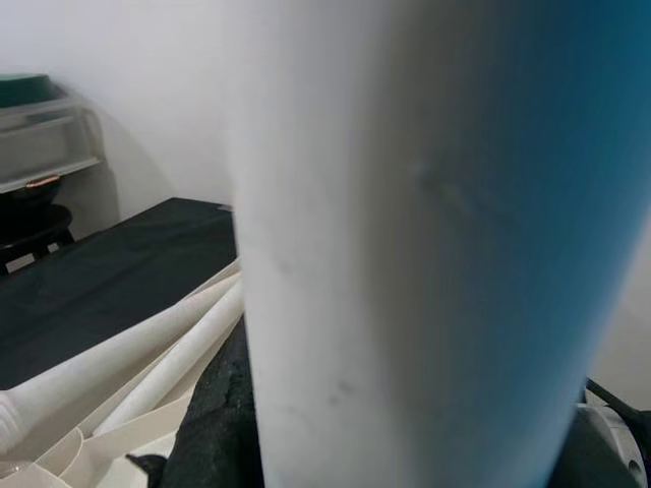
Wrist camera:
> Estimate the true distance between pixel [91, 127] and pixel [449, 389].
roughly 104.8 centimetres
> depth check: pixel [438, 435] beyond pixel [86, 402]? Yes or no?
no
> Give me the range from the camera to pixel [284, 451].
roughly 6.9 centimetres
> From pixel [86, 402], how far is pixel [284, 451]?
roughly 38.3 centimetres
